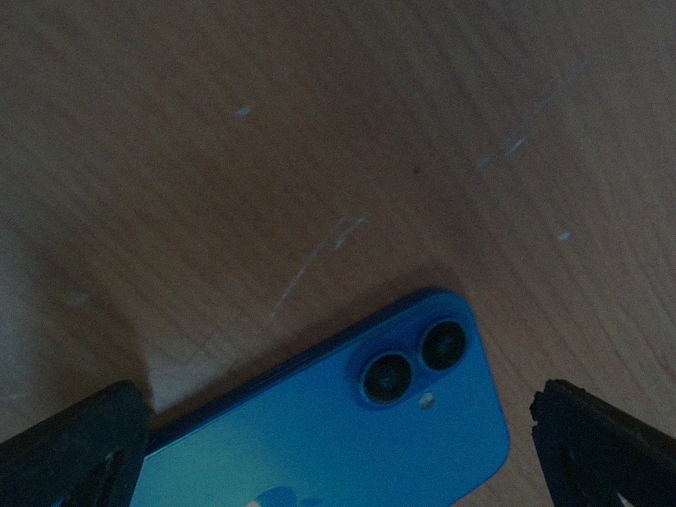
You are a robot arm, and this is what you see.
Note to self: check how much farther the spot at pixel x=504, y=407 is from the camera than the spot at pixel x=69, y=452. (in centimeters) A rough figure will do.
7 centimetres
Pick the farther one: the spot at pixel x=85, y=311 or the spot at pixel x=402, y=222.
The spot at pixel x=402, y=222
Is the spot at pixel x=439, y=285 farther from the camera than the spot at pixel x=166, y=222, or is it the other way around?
The spot at pixel x=439, y=285
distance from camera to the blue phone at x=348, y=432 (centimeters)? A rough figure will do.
11 centimetres
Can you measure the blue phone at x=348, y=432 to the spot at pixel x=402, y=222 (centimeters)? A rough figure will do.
6 centimetres
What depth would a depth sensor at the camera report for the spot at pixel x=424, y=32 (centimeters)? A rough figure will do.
10 centimetres
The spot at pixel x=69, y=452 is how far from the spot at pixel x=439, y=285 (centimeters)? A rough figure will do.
9 centimetres
